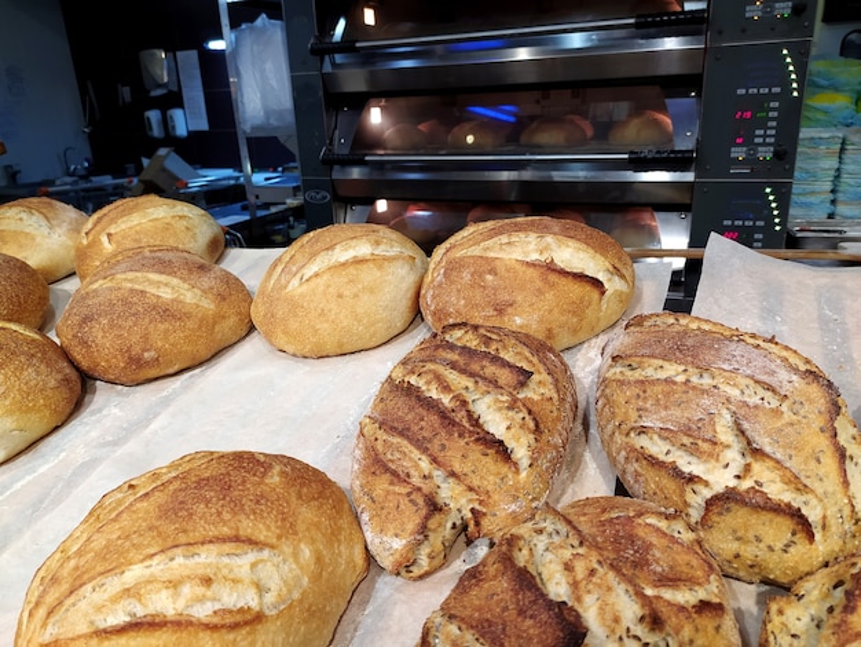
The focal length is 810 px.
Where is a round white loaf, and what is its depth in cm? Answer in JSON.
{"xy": [530, 280], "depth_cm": 86.7}
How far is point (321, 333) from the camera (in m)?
0.90
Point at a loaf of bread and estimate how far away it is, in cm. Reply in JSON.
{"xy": [461, 445], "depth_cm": 68.0}
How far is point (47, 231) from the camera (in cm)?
114.6
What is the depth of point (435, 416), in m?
0.70
